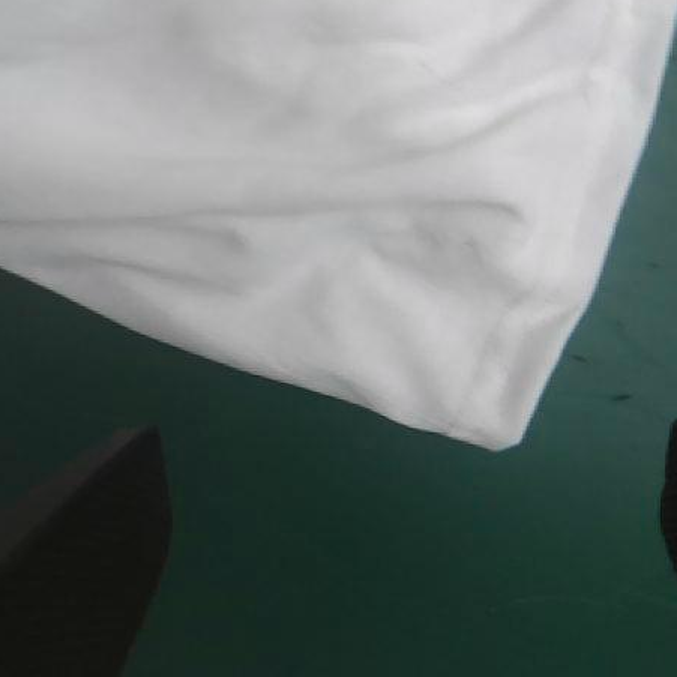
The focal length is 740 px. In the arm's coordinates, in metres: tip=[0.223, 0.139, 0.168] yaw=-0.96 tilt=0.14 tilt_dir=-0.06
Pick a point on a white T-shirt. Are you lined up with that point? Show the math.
White T-shirt: pixel (335, 174)
Where the gripper would land: (376, 321)
Gap right in the image ≈ -0.011 m
Gap up in the image ≈ 0.040 m
Image right, in the arm's axes = (cos(yaw), sin(yaw)) = (cos(-0.96), sin(-0.96)) = (0.574, -0.819)
Image up, in the arm's axes = (-sin(yaw), cos(yaw)) = (0.819, 0.574)
Move = gap right × image right + gap up × image up = -0.011 × (0.574, -0.819) + 0.040 × (0.819, 0.574) = (0.026, 0.032) m
Target = tip + move = (0.223, 0.139) + (0.026, 0.032) = (0.249, 0.171) m
Length of the move = √(0.026² + 0.032²) = 0.041 m
Lined up (within 0.02 m)? 0.041 ≥ 0.02, so no
